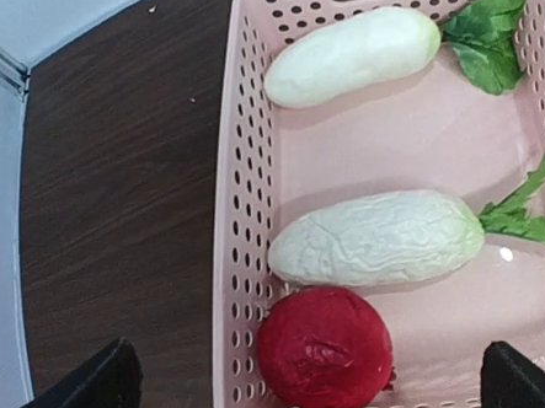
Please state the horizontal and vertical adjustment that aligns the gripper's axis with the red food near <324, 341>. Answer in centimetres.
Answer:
0.7 centimetres to the right; 6.6 centimetres down.
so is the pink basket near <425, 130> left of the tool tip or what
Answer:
No.
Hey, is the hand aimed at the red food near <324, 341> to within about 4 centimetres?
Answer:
No.
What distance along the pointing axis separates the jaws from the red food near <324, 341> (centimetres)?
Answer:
Around 6.6 centimetres.
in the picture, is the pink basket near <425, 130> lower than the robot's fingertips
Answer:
No.
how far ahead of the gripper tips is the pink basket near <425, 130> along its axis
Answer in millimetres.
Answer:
Around 206 millimetres.
